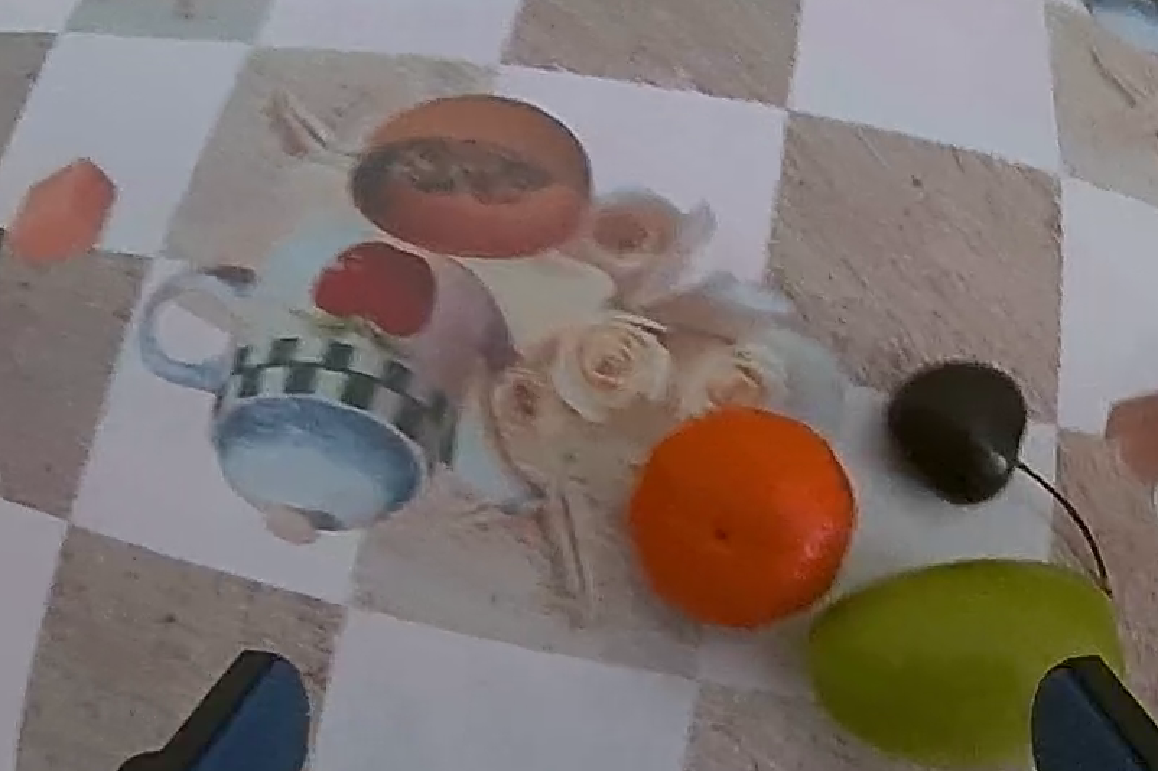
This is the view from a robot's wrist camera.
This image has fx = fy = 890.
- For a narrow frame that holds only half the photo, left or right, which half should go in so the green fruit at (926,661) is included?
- right
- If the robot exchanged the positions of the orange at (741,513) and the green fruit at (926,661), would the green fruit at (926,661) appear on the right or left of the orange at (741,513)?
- left
